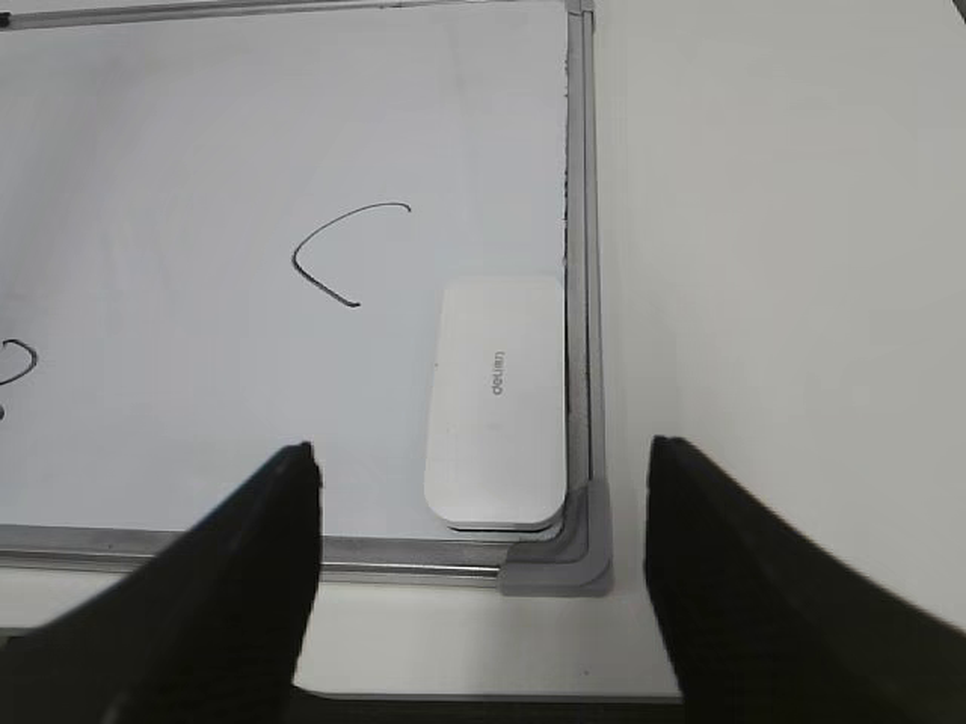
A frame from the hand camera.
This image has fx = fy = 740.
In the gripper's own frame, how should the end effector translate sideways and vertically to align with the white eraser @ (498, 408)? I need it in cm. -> 1.3 cm to the right, 10.7 cm down.
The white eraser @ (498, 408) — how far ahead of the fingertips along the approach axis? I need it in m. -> Roughly 0.211 m.
